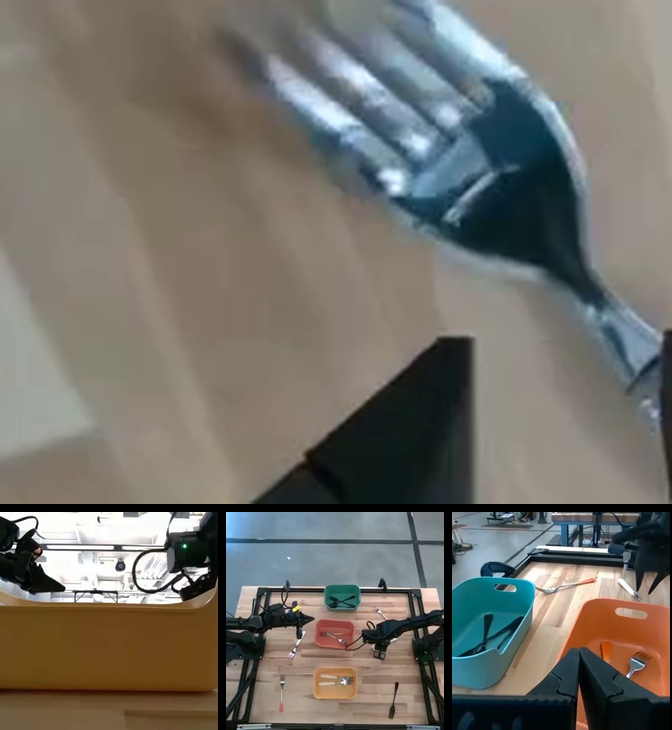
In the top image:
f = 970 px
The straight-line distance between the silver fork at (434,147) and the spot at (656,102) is 0.030 metres.
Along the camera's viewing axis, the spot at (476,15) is 0.119 metres out.
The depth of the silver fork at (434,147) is 0.126 metres.
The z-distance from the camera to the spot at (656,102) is 0.122 metres.
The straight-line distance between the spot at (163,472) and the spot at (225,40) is 0.065 metres.
